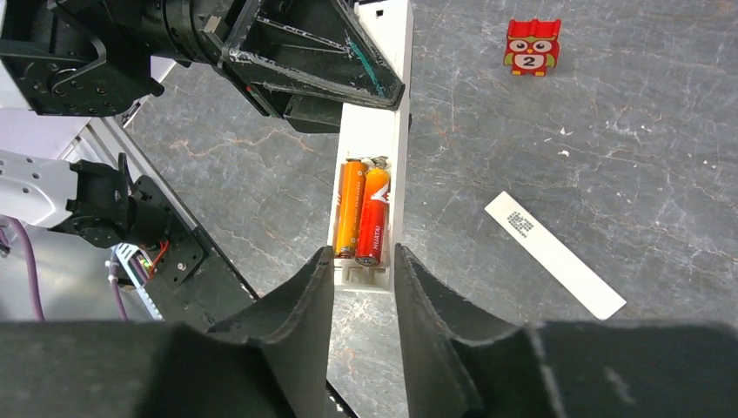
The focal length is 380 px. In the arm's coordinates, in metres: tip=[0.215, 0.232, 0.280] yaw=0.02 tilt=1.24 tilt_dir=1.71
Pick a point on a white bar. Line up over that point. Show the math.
White bar: at (600, 300)
Where the gripper would land: (368, 255)
Gap right in the picture ≈ 0.136 m
Gap up in the picture ≈ 0.000 m
Picture right, in the arm's axes = (cos(yaw), sin(yaw)) = (cos(0.02), sin(0.02)) = (1.000, 0.020)
Picture up, in the arm's axes = (-sin(yaw), cos(yaw)) = (-0.020, 1.000)
Move = gap right × picture right + gap up × picture up = 0.136 × (1.000, 0.020) + 0.000 × (-0.020, 1.000) = (0.136, 0.003) m
Goal = tip + move = (0.215, 0.232) + (0.136, 0.003) = (0.351, 0.235) m
Distance to move = √(0.136² + 0.003²) = 0.136 m
Lined up to begin with (within 0.02 m)? 0.136 ≥ 0.02, so no
